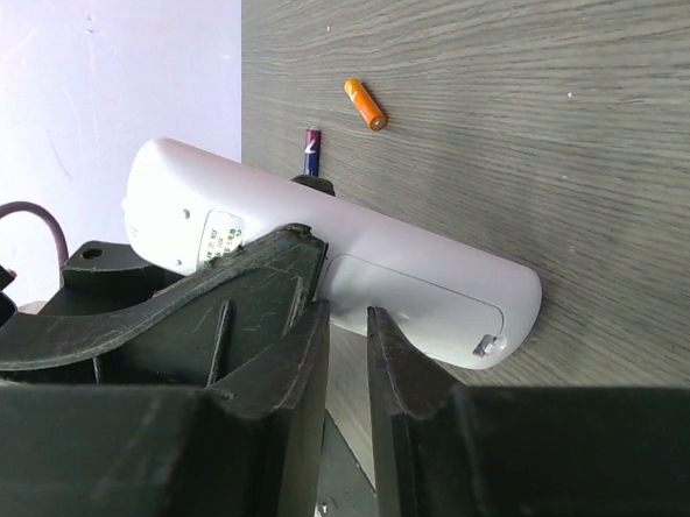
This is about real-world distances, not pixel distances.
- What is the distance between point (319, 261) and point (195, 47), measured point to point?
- ~55.5 cm
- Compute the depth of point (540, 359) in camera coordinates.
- ~16.2 cm
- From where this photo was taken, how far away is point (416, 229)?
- ~15.1 cm
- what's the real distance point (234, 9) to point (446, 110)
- ~49.3 cm
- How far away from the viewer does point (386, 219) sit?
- ~15.0 cm
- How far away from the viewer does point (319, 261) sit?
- ~13.3 cm
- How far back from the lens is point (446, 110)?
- ~20.0 cm
